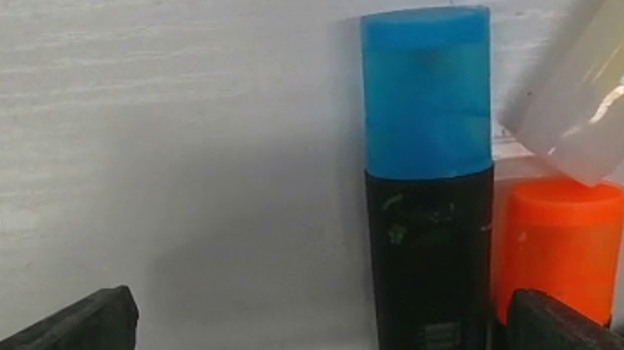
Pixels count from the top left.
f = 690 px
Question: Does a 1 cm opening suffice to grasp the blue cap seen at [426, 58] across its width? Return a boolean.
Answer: False

